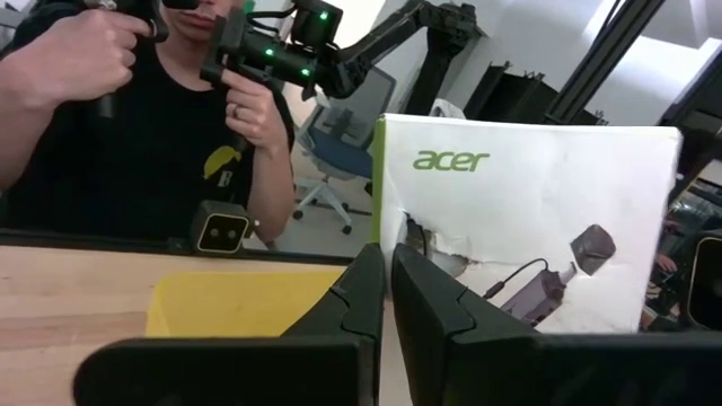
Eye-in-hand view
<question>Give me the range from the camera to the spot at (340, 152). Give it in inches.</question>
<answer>102.8 in</answer>
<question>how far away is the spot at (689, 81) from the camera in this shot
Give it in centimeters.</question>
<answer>320.7 cm</answer>
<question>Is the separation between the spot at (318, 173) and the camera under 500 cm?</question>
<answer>yes</answer>
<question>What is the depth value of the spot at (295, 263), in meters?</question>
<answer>0.449 m</answer>
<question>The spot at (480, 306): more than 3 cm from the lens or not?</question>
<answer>yes</answer>
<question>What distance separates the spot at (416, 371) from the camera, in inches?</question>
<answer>3.1 in</answer>
